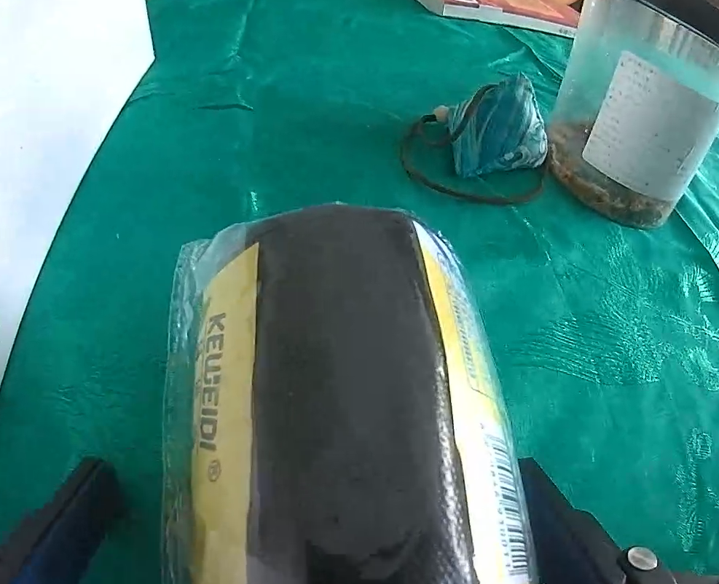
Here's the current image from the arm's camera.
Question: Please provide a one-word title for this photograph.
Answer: Package

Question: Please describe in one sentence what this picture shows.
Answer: A plastic-wrapped black item with yellow labelling is seen up close above a green-covered surface, with a blue patterned object with a cord and a clear labelled container behind it.

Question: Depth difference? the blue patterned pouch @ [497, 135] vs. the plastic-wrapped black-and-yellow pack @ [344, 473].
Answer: 11.2 centimeters.

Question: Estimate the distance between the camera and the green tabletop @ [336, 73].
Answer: 25.1 centimeters.

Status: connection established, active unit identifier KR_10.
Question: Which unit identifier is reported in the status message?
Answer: KR_10

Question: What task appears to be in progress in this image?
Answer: Gripping a plastic-wrapped item

